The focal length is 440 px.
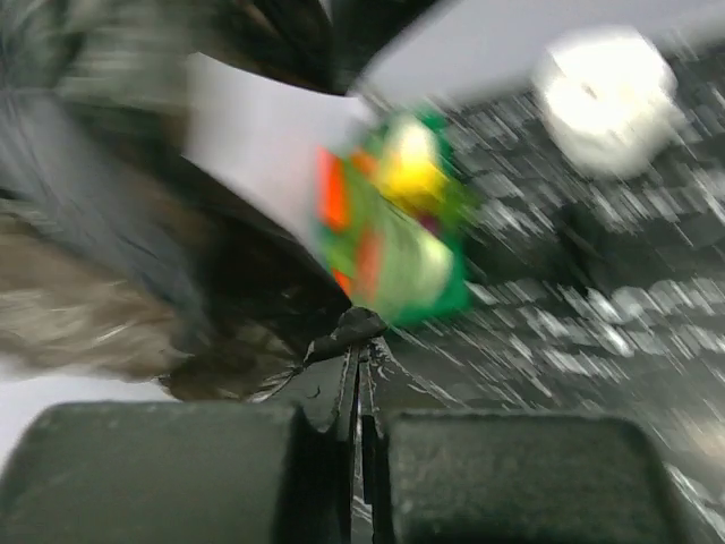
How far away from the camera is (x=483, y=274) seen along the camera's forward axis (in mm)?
603

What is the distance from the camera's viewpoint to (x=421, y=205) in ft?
2.174

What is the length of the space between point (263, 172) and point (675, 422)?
0.664m

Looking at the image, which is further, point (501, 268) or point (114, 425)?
point (501, 268)

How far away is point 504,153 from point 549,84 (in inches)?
5.51

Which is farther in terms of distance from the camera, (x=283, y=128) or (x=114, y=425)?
(x=283, y=128)

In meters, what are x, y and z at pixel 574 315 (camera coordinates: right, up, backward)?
(0.249, -0.046, -0.518)

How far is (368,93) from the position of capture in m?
0.885

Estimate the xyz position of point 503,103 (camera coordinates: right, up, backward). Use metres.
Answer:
(0.219, 0.271, -0.691)

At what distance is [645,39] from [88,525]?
0.779 metres

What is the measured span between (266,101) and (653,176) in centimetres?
59.6

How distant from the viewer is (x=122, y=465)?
0.032 meters

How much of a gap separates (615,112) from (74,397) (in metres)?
0.732

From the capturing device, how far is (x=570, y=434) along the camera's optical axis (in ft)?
0.112

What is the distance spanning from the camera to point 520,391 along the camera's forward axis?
0.521 m

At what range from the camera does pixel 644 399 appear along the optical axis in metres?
0.452

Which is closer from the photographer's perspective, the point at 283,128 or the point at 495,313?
the point at 495,313

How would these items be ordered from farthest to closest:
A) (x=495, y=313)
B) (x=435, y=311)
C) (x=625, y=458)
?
(x=435, y=311)
(x=495, y=313)
(x=625, y=458)

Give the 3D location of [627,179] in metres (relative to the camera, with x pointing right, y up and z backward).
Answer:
(0.327, 0.120, -0.544)

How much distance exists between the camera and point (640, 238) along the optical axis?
1.672 ft

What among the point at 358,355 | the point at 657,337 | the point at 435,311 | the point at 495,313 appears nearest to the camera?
the point at 358,355

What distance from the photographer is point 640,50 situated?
48.2cm

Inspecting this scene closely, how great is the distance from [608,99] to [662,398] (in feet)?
1.091
